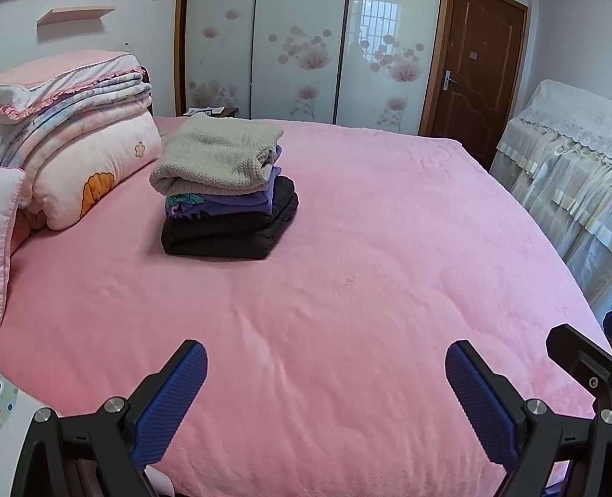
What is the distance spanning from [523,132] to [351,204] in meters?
1.643

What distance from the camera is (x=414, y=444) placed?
1.054 feet

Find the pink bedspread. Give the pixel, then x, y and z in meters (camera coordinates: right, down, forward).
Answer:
[374,279], at (0.138, 0.064, 0.588)

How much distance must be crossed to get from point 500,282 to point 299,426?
0.545 meters

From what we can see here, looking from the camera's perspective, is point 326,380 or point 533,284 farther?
point 533,284

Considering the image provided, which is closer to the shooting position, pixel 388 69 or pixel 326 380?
pixel 326 380

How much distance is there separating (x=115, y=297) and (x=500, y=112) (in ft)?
11.553

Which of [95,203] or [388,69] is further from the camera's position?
[388,69]

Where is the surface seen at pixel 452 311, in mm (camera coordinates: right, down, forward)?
(287, 123, 520)

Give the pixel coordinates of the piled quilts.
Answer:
(80, 141)

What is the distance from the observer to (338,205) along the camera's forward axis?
83.3 cm

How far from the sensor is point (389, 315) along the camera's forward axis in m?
0.516

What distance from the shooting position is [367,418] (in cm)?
35.8

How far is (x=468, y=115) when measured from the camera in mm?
2562

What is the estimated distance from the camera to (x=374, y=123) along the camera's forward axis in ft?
7.322

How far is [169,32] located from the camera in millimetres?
1783

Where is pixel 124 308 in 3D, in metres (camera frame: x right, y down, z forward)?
(-0.350, 0.111, 0.484)

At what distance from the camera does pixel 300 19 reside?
1789mm

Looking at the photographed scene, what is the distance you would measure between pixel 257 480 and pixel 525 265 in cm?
77.7
